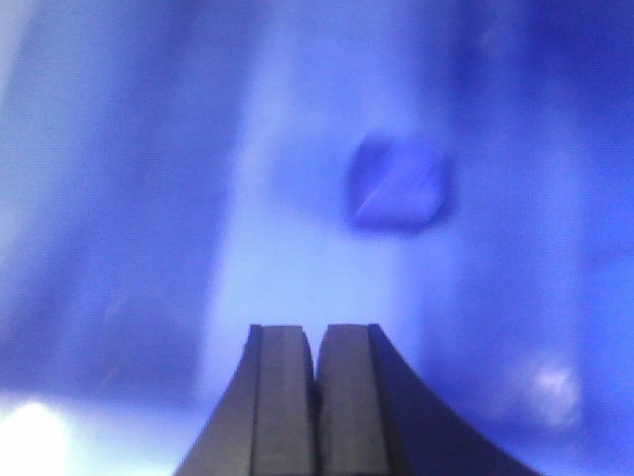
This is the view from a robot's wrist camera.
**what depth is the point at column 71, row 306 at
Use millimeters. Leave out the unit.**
301

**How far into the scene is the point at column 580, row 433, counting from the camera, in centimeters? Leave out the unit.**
29.9

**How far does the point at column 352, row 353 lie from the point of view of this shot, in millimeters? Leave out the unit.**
97

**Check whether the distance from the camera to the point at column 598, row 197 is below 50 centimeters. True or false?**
true

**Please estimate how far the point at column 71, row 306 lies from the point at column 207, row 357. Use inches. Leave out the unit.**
3.5

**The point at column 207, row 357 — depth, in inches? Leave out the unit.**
11.4

